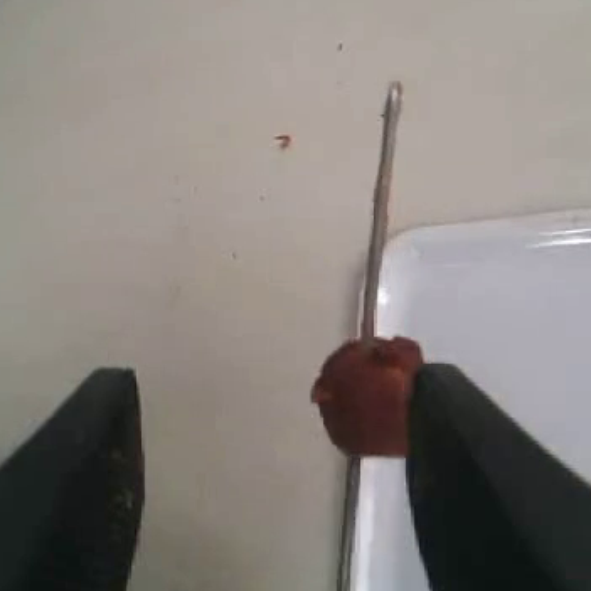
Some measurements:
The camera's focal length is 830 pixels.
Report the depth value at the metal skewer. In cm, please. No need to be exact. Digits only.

39

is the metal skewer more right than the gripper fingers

yes

